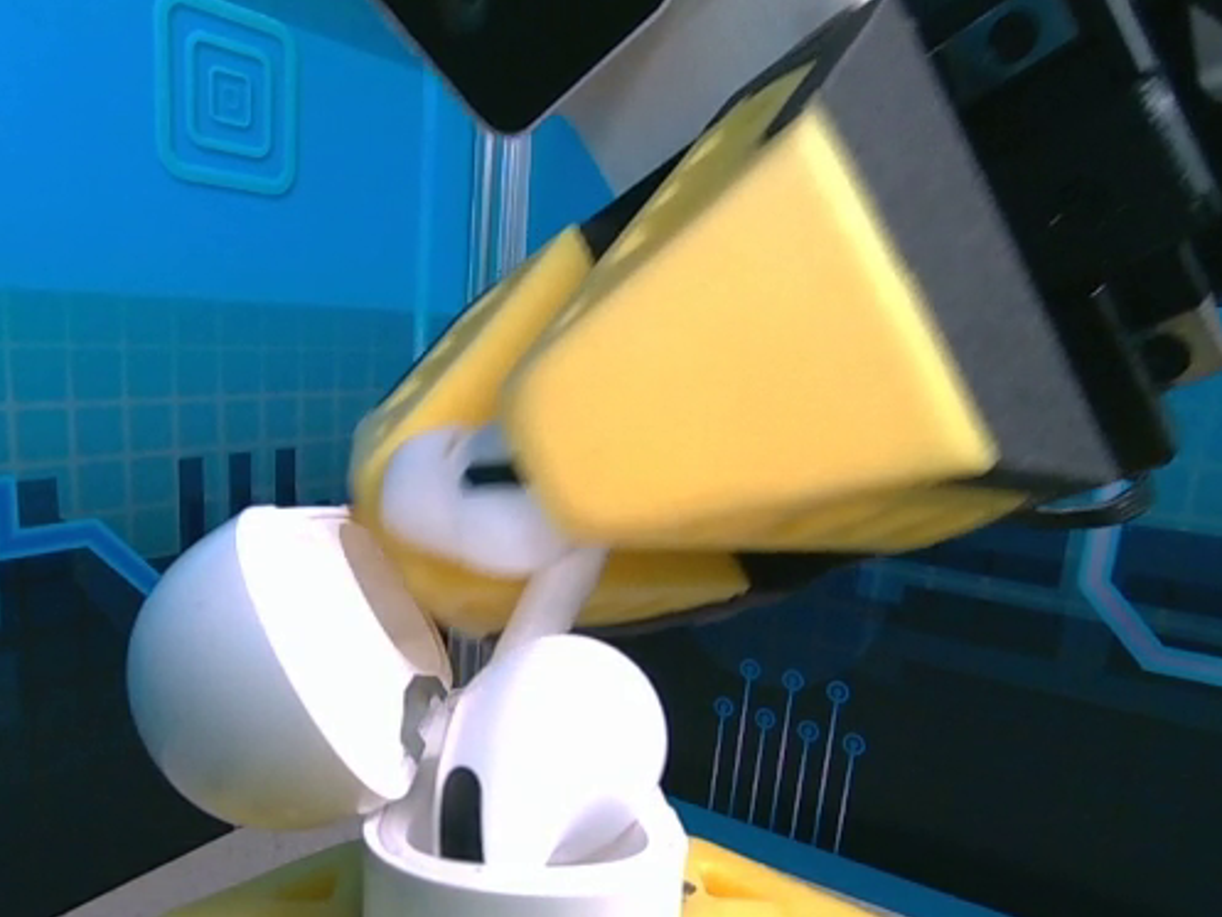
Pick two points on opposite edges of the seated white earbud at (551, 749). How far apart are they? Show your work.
Actual span ≈ 1.5 cm
Endpoints: (441, 749), (665, 749)
Span in the image = 665 − 441 = 224 px
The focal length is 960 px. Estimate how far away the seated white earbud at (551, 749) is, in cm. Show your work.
Depth = focal length × actual span ÷ span in the image = 960 × 1.5 ÷ 224 = 6.4 cm
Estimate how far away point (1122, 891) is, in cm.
65.7
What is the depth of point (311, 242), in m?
0.71
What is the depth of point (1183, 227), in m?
0.11
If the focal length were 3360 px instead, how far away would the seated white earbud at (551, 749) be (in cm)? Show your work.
Depth = focal length × actual span ÷ span in the image = 3360 × 1.5 ÷ 224 = 22.5 cm
